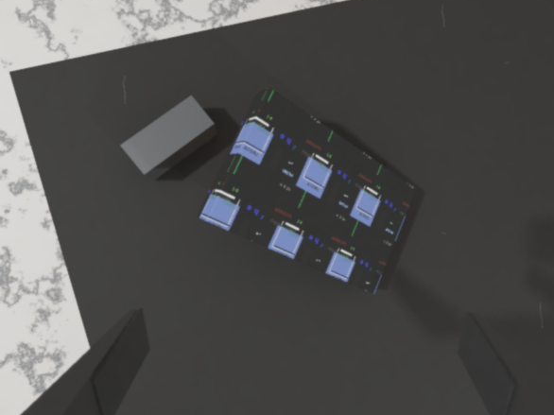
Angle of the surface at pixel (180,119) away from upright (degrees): 90
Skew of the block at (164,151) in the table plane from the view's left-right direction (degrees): 39
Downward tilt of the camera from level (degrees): 84
